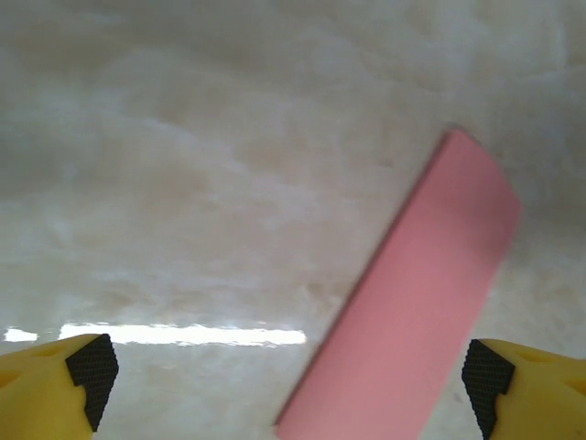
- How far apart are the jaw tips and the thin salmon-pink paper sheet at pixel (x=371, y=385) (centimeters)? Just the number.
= 16.2
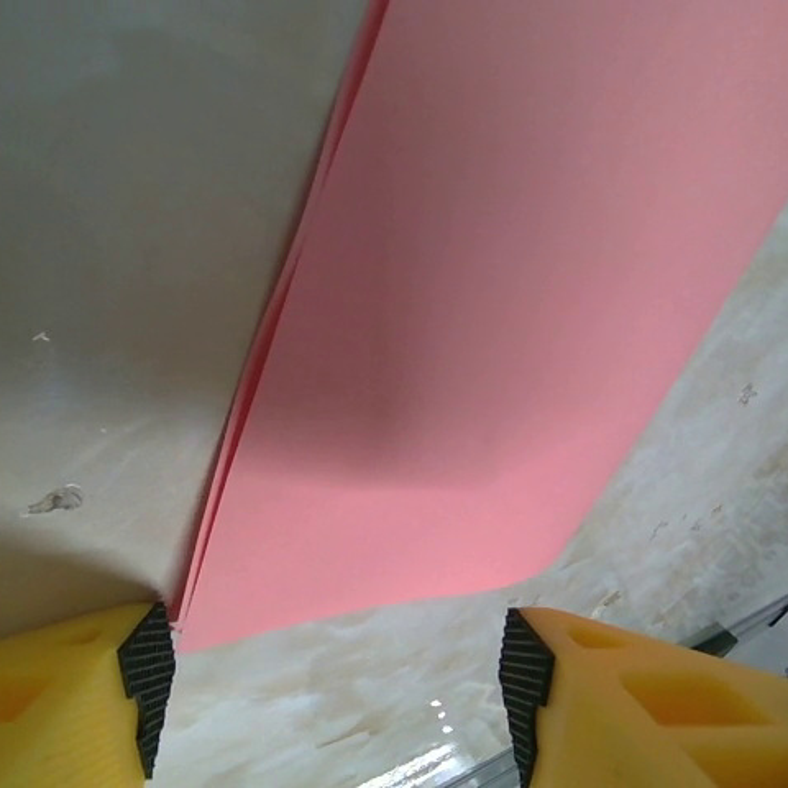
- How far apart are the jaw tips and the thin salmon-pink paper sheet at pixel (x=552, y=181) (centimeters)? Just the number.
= 6.9
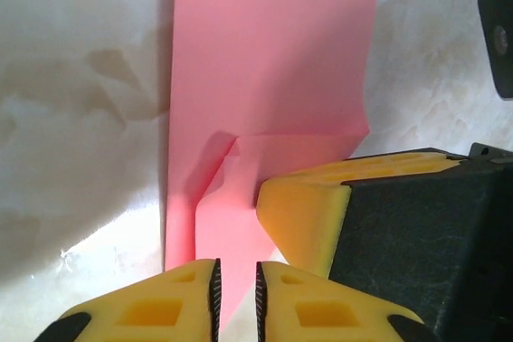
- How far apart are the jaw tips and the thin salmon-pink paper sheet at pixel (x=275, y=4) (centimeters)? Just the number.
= 8.8
